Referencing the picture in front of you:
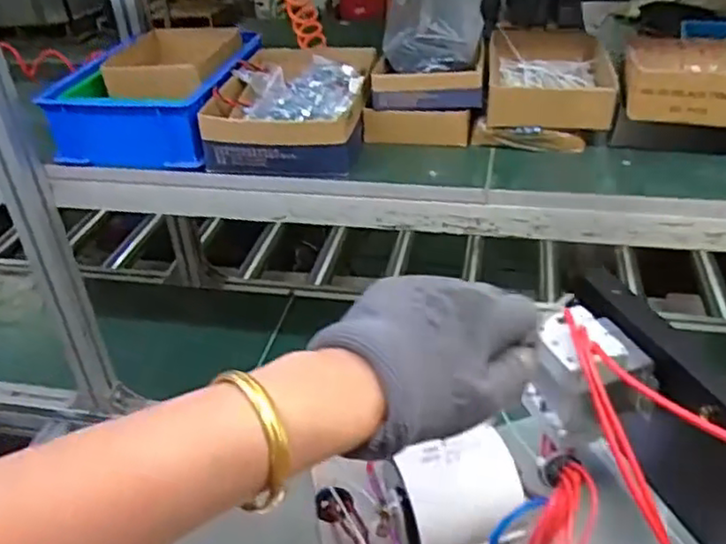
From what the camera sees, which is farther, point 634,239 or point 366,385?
point 634,239

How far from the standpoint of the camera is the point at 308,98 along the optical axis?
0.837 m

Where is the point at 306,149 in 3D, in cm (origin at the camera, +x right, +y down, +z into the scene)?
(-6.5, -14.0, 77.7)

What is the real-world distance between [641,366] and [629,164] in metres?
0.391

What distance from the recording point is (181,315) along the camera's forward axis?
156.6 centimetres

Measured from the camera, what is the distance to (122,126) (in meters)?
0.807

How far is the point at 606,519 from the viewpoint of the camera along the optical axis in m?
0.495

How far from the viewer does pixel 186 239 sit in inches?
51.08

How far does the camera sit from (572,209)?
2.413ft

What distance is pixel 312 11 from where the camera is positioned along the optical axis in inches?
60.96

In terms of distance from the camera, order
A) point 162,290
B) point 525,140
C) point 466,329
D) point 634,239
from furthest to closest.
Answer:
point 162,290
point 525,140
point 634,239
point 466,329

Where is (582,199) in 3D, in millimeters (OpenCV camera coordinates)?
(236, -78, 729)

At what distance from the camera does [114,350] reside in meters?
1.498

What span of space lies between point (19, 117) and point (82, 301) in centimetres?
26.6

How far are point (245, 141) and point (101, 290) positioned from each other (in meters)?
0.772

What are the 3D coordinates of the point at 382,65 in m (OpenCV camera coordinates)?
(0.026, -0.272, 0.895)

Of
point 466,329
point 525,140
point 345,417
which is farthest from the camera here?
point 525,140

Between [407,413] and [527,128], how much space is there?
572mm

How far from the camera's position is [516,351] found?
0.362 metres

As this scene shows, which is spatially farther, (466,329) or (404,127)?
(404,127)

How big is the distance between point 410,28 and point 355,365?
26.57 inches

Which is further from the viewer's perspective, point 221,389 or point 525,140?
point 525,140

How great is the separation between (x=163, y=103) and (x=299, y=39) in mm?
913
